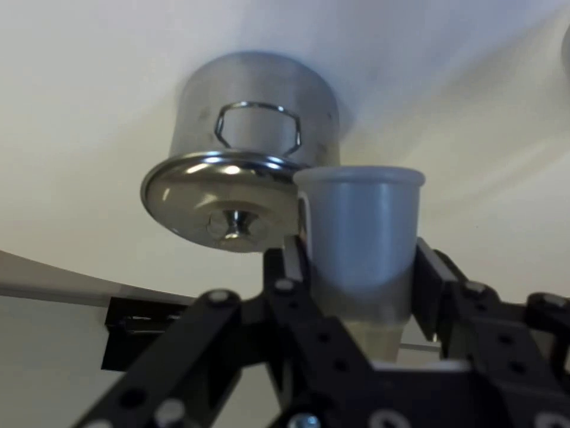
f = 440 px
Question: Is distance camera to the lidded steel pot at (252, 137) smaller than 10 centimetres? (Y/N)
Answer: N.

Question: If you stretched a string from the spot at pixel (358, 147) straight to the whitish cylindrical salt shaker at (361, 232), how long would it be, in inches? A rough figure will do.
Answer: 6 inches.

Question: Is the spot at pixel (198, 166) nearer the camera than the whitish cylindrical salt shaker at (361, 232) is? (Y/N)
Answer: N.

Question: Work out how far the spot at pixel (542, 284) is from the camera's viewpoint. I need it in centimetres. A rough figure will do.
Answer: 46 centimetres.

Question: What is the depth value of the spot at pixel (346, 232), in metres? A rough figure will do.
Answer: 0.14 metres.

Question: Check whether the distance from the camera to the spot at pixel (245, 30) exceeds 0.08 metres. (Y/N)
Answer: Y.

